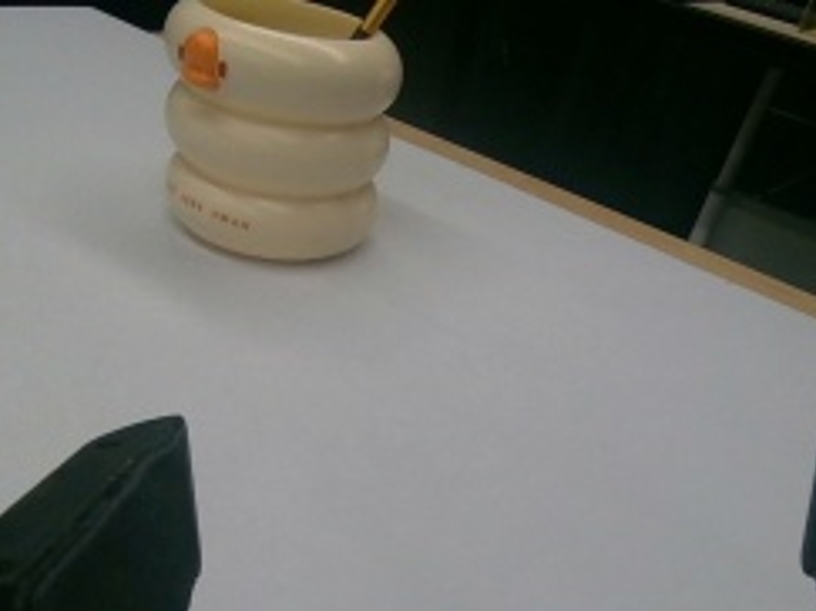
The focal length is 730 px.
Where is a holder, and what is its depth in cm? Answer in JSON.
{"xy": [280, 142], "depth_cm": 30.5}
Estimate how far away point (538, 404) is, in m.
0.295
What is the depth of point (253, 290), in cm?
31.9
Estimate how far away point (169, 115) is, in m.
0.318
